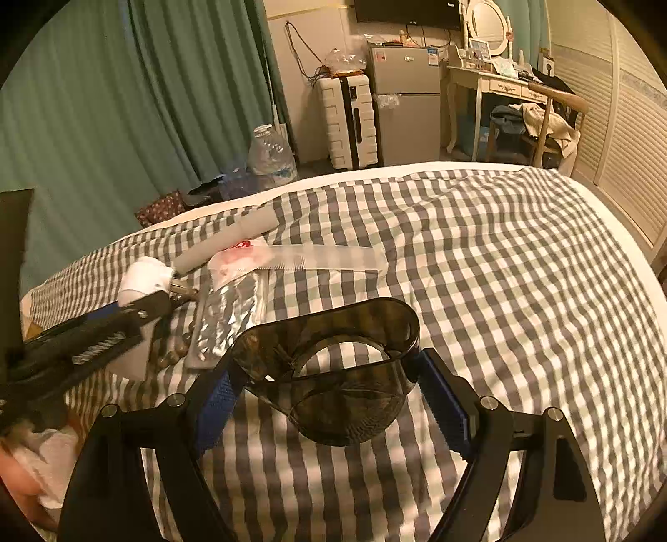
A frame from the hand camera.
**Question:** Can you tell how far the point at (310, 80) is from the camera?
**Answer:** ~125.8 centimeters.

**Question:** Work out which of the point at (450, 427) and the point at (467, 222) is closer to the camera.
**Answer:** The point at (450, 427).

**Question:** what depth is the point at (382, 95) at
**Answer:** ~107.0 centimeters.

